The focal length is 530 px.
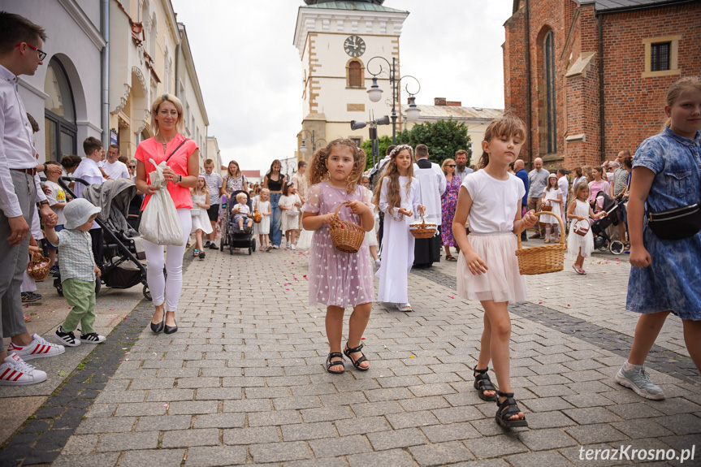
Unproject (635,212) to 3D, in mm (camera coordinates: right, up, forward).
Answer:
(1723, 128, 3207)

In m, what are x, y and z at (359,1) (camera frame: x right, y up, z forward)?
(0.91, 23.59, 53.91)

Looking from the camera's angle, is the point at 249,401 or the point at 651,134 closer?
the point at 249,401

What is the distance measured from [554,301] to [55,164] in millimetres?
7146

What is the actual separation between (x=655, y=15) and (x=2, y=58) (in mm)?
22123

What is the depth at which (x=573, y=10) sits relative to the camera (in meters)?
22.1

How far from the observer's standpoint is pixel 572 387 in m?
3.62

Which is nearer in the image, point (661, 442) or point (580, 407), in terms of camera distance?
point (661, 442)

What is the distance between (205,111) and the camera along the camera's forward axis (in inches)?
2110

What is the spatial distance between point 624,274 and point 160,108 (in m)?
7.91

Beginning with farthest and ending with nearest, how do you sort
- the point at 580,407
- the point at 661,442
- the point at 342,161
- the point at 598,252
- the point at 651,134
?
the point at 651,134 → the point at 598,252 → the point at 342,161 → the point at 580,407 → the point at 661,442

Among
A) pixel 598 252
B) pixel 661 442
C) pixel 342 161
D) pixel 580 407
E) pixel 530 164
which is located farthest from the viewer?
pixel 530 164

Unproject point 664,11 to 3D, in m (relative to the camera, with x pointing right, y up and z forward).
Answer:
(11.49, 8.13, 19.45)

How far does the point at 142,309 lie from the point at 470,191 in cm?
430

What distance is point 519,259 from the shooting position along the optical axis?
3.38 metres

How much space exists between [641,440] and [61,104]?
12588mm

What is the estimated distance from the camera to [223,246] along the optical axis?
1472 cm

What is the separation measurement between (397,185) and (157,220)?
2849 mm

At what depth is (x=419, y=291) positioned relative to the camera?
7.75m

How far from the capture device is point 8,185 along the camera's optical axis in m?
3.36

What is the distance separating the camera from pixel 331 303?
3.96 m

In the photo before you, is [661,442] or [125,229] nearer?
[661,442]

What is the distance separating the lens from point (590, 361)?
4.24 m
